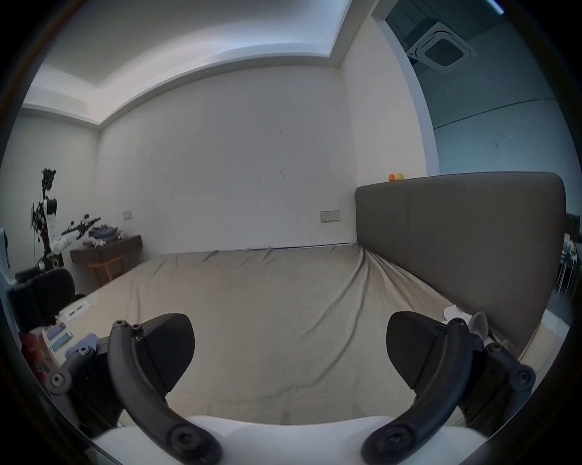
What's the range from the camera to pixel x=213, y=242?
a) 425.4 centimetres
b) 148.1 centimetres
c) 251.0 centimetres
b
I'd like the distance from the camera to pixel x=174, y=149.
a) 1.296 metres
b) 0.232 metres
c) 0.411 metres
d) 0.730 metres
a
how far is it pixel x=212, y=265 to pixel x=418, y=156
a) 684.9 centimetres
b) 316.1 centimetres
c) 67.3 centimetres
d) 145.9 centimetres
d
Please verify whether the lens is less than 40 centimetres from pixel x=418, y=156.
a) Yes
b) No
b
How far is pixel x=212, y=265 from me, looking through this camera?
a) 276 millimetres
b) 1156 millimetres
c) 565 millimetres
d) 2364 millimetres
b
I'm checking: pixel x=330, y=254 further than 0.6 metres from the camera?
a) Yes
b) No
a
